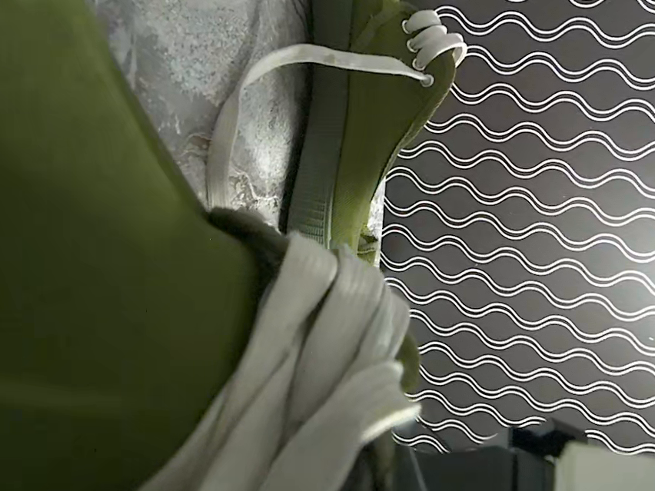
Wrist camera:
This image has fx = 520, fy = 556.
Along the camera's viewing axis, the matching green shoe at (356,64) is 10.6 in out.
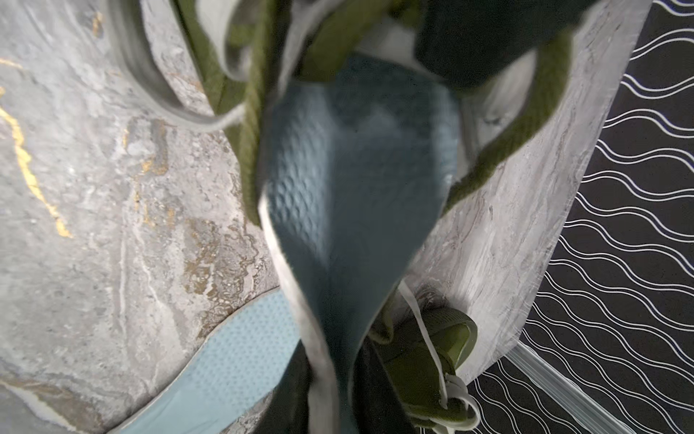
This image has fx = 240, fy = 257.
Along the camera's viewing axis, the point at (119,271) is 5.1 in out.
